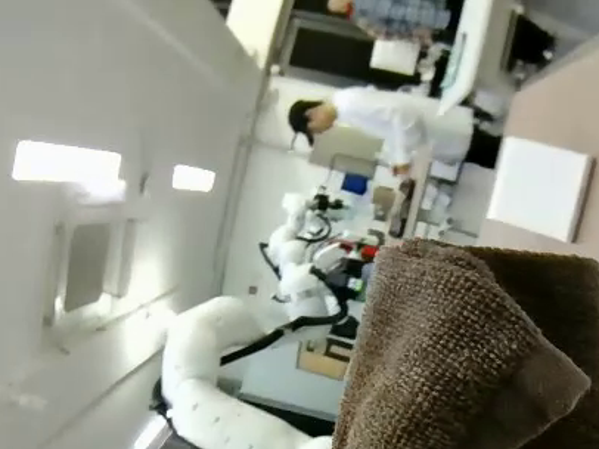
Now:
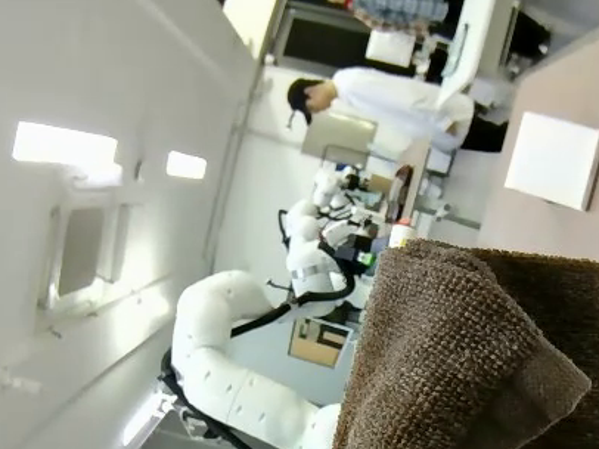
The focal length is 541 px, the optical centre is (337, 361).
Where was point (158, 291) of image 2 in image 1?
[166, 305]
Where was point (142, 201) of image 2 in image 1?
[148, 215]
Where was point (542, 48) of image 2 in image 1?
[546, 54]
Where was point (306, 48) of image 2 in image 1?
[311, 57]
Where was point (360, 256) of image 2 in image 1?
[351, 282]
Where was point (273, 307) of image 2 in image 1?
[265, 334]
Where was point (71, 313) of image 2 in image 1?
[79, 329]
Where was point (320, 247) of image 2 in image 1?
[312, 271]
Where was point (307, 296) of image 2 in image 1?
[301, 320]
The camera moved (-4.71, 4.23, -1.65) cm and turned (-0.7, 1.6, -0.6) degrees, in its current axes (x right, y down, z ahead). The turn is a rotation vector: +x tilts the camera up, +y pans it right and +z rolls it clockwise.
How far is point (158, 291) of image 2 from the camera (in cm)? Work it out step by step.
In image 1: (166, 305)
Lens distortion: too large to triangulate
Depth by eye ≈ 457.3 cm
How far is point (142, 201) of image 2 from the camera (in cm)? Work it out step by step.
In image 1: (148, 215)
Lens distortion: too large to triangulate
Depth by eye ≈ 367.5 cm
